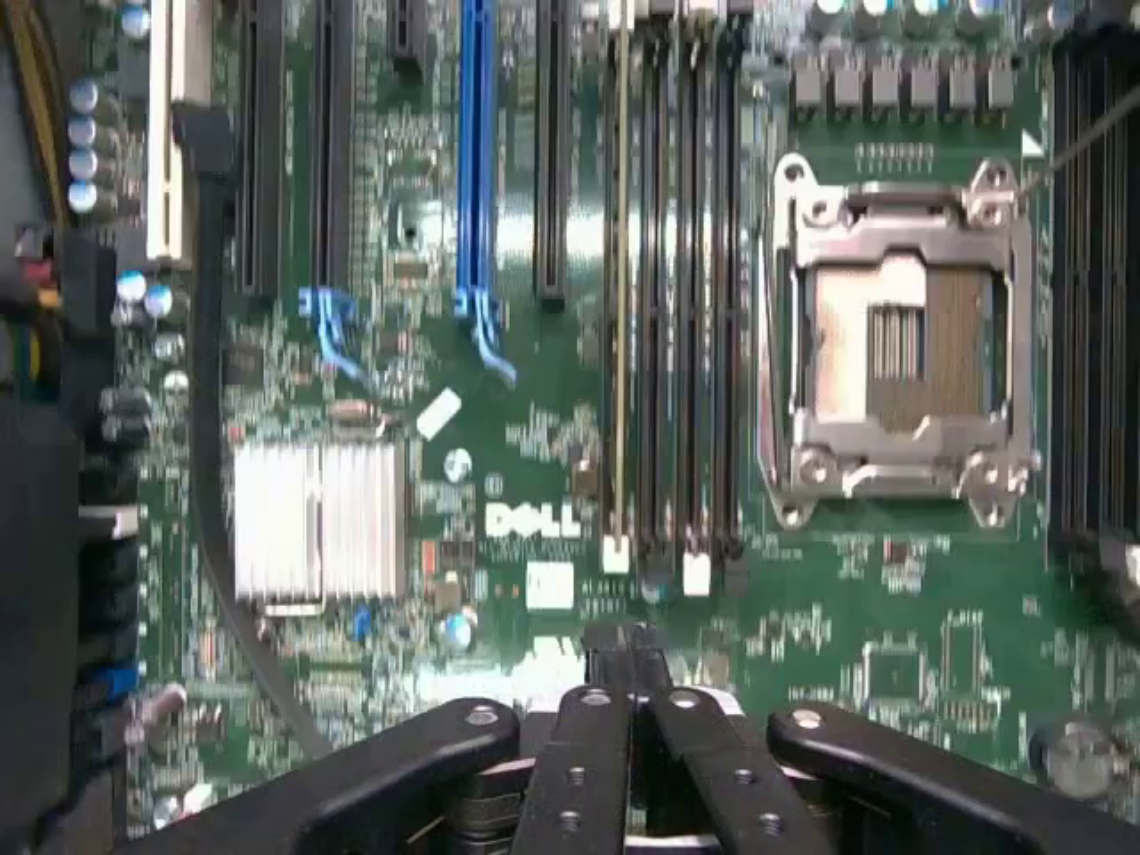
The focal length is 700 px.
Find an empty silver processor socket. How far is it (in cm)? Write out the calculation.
Position in the image: (898, 348)
Edges: (900, 184), (900, 496)
Apparent span = 496 - 184 = 312 px
Real span ≈ 8.5 cm
Distance = focal length * real span / apparent span = 700 * 8.5 / 312 = 19.1 cm
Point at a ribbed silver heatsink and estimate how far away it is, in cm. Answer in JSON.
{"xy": [317, 517], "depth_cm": 19.0}
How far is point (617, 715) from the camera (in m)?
0.105
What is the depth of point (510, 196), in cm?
19.6
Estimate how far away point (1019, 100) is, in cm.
19.3
